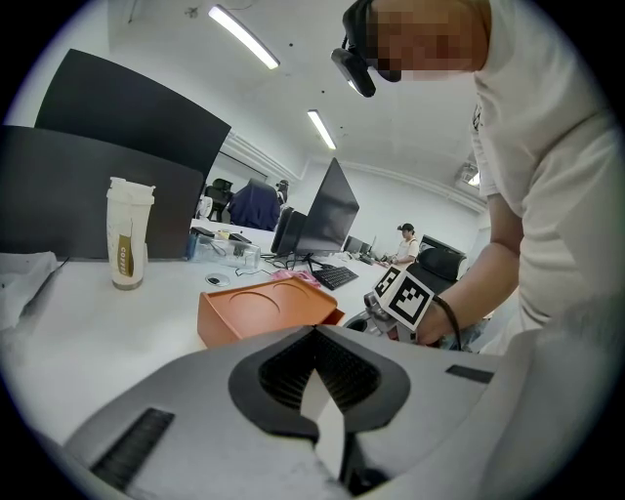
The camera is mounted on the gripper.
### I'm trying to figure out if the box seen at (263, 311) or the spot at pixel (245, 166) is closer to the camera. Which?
the box seen at (263, 311)

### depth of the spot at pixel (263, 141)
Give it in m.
2.91m

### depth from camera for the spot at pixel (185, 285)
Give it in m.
0.27m

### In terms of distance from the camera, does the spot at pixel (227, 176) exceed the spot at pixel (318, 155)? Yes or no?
no

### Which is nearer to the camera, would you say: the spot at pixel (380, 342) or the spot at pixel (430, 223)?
the spot at pixel (380, 342)

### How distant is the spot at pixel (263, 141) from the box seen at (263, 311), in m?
3.94m

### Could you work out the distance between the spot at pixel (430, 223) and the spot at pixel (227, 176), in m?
5.08m

